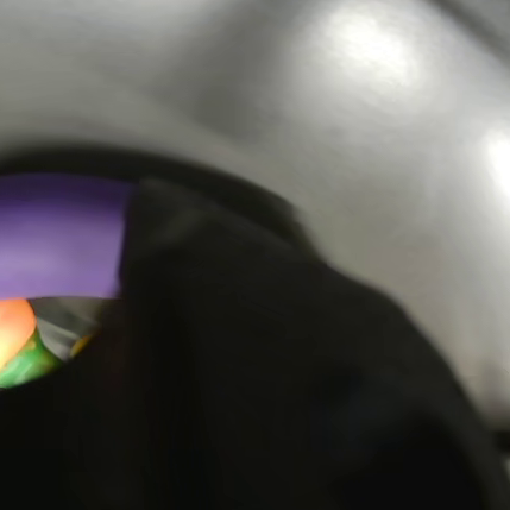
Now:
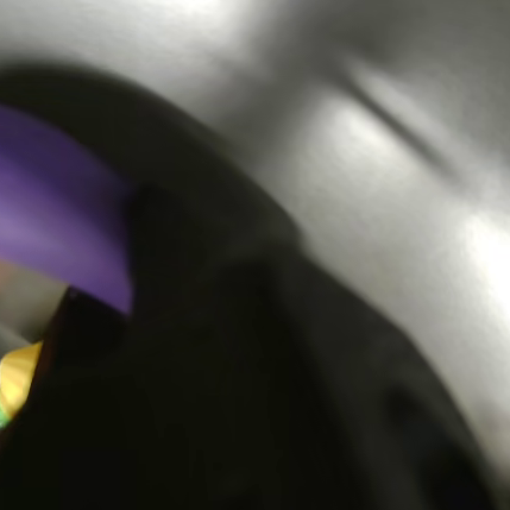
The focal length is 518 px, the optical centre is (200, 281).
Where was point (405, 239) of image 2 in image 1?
[388, 181]
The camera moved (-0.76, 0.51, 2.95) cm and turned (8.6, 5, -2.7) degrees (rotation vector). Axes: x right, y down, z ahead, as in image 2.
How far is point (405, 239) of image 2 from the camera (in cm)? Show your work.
Match in image 1: (388, 181)
Lens distortion: too large to triangulate
Depth: about 12.1 cm
